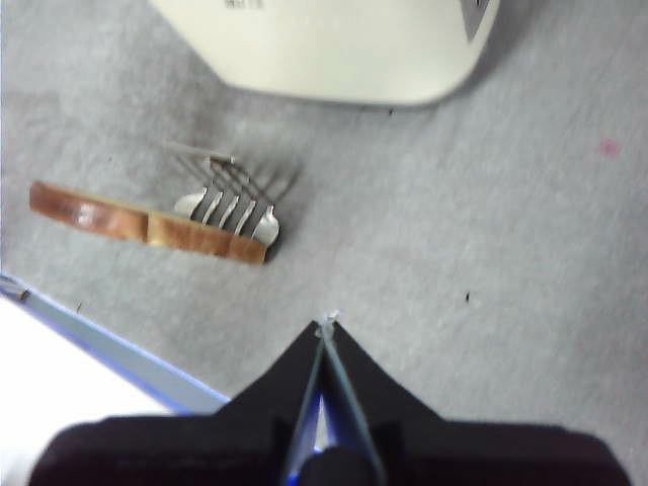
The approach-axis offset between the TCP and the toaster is 21.3 centimeters.
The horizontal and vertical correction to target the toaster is 0.2 centimeters to the right and 8.3 centimeters up.
